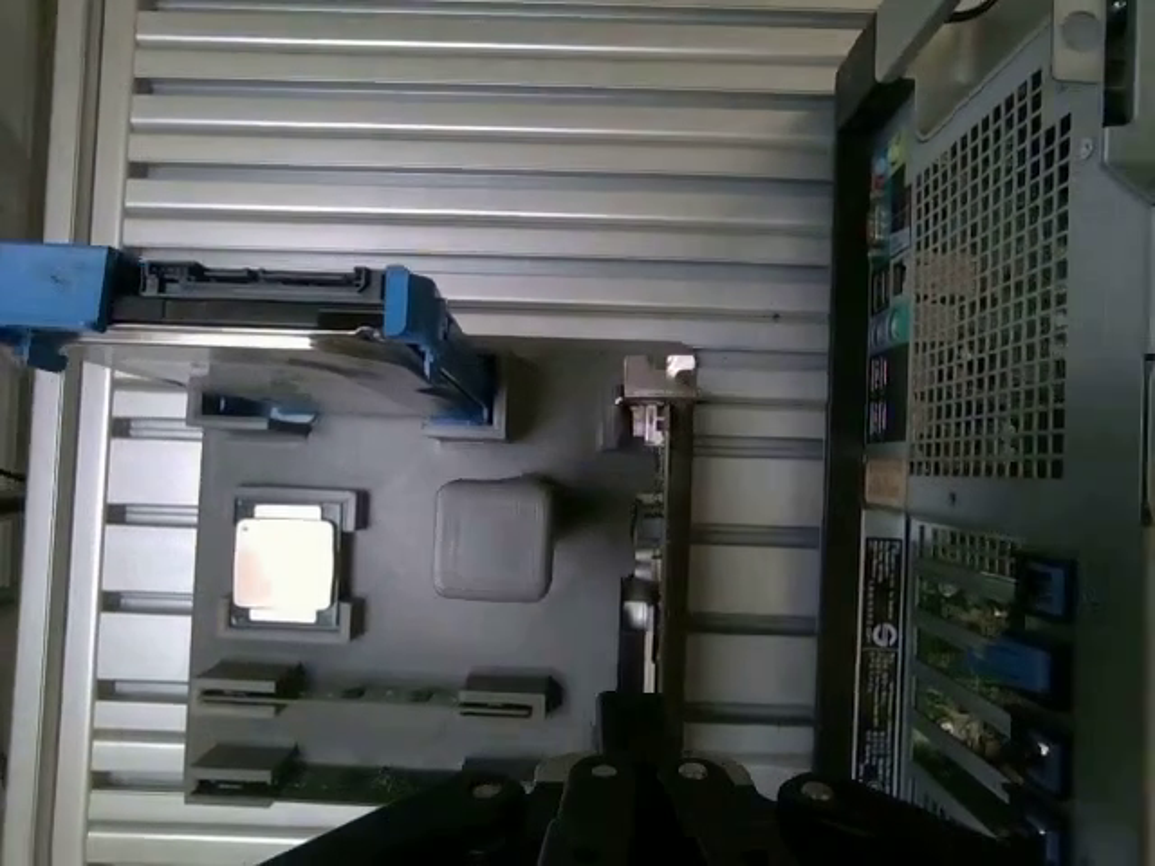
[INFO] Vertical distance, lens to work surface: 321 mm
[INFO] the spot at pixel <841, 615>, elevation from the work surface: 17 mm
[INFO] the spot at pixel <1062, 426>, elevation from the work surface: 141 mm
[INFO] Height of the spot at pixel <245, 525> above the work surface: 21 mm
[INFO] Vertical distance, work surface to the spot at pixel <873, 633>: 18 mm
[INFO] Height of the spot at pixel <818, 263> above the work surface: 0 mm
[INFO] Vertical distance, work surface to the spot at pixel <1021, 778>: 134 mm
